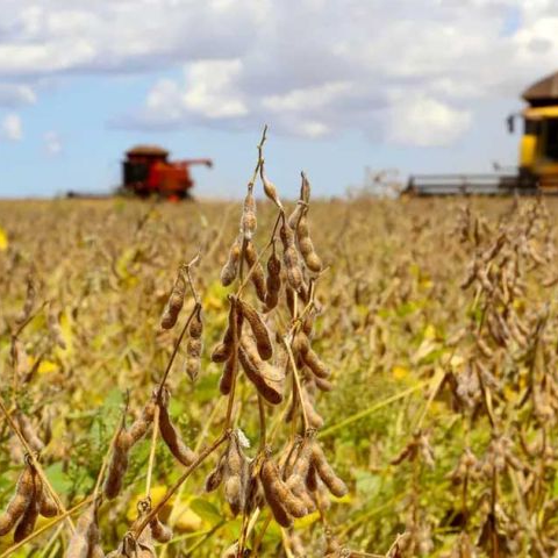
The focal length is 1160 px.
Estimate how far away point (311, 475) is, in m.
1.248
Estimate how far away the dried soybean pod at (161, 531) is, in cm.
113.2
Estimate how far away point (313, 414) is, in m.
1.311
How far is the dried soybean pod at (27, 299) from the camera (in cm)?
222.3
